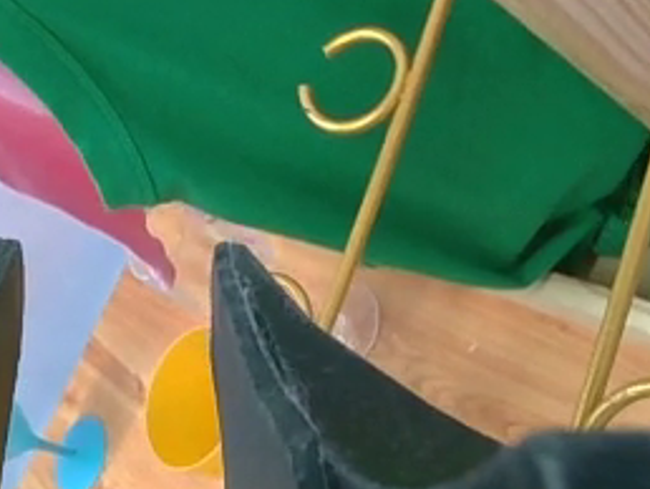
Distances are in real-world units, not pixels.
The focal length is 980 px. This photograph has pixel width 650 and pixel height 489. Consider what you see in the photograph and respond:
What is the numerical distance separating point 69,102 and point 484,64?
20.4 cm

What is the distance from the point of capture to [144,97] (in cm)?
41.2

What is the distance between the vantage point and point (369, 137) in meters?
0.470

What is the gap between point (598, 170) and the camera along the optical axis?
1.786ft

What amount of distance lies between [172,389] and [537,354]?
0.221m

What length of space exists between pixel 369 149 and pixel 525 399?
0.735ft

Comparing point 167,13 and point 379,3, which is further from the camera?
point 379,3

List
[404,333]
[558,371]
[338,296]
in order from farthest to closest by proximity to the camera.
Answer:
[404,333]
[558,371]
[338,296]

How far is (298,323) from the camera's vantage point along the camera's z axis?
11.0 cm

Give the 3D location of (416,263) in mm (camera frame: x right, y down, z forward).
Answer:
(45, 9, 523)

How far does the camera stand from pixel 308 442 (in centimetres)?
7.7

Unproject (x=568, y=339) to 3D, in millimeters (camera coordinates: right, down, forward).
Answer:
(140, 54, 620)

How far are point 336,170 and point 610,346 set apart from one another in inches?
10.37

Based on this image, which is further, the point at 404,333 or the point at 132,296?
the point at 132,296

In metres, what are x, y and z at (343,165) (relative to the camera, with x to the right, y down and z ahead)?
(0.008, -0.038, 0.472)

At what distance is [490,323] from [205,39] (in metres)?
0.321

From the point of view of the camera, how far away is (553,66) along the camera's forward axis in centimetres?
49.9

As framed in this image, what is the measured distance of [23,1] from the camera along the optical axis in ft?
1.214

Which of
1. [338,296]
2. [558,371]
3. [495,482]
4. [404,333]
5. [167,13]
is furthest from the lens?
[404,333]

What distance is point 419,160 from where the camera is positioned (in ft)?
1.614

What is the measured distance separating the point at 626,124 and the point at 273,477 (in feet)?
1.590

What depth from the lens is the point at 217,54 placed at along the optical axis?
419 mm

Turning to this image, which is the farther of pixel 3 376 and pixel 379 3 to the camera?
pixel 379 3
